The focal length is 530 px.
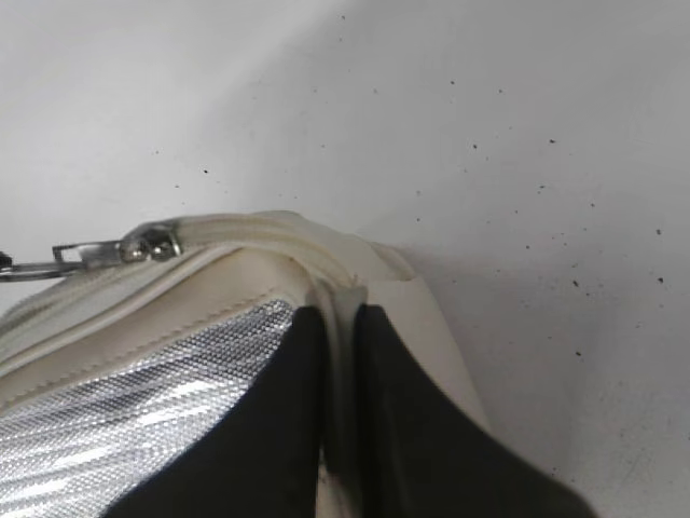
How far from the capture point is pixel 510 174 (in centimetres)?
18.9

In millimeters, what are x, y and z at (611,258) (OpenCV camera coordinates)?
(90, 6, 181)

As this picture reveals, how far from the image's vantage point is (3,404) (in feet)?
0.535

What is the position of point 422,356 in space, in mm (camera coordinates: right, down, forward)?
(25, 39, 177)

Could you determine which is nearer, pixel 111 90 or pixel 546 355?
pixel 546 355

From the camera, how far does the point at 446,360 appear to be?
18.8cm

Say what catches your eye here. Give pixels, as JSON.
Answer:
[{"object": "slider", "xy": [151, 243]}]

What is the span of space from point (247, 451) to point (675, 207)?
0.165m

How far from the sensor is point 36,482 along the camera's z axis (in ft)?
0.553

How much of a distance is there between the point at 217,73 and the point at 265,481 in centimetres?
20.0

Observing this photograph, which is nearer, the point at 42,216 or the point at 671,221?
the point at 671,221

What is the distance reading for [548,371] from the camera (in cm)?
18.8

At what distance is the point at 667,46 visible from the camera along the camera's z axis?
17.4 centimetres

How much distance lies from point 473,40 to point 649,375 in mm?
131

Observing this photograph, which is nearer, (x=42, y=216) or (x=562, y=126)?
(x=562, y=126)

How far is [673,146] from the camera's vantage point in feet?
0.571

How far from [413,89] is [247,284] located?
0.101m

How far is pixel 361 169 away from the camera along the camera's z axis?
205mm
